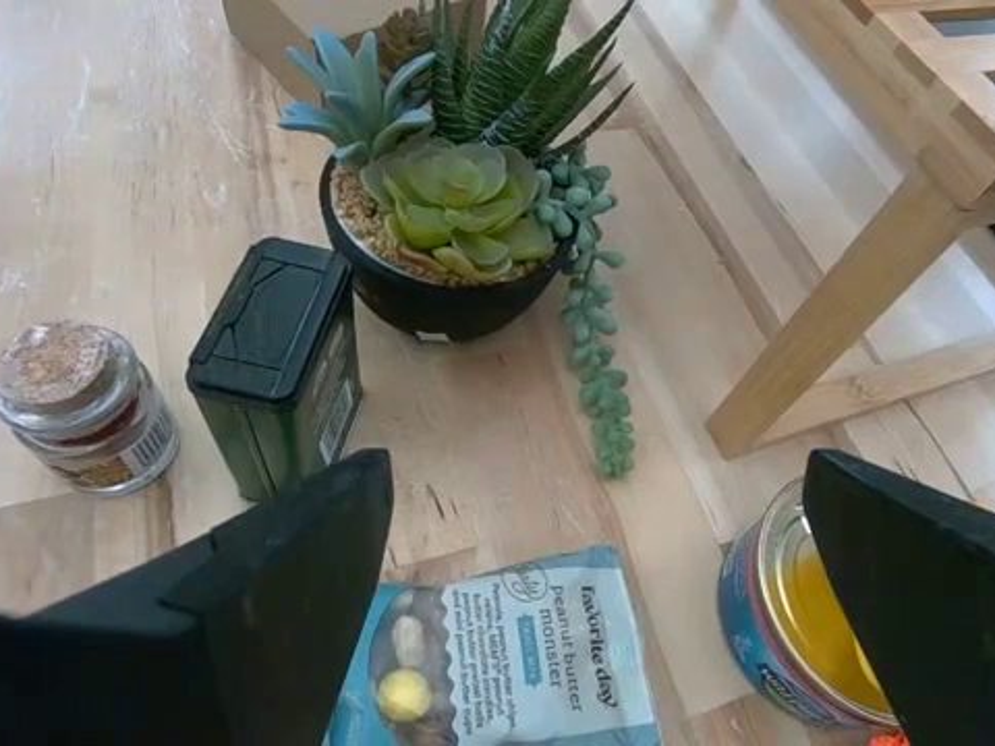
Operator: To get the can at pixel (790, 641) closer to the gripper, should someone slide it right or left in the camera image?
Robot: left
Operator: A curtain drawn across the picture starting from the right side would cover which first, the tiny round jar at pixel (73, 392) or the can at pixel (790, 641)?
Robot: the can
Operator: If this picture were rotated 180 degrees, would the potted succulent at pixel (465, 197) end up to the left or right of the tiny round jar at pixel (73, 392)?
Robot: left
Operator: If you push the dark green tin at pixel (276, 371) toward the centre of the photo, on which side of it are you, right or left?
Robot: left
Operator: In image coordinates where y increases downward, which object has the smaller y value: the can at pixel (790, 641) or the tiny round jar at pixel (73, 392)?
Robot: the tiny round jar
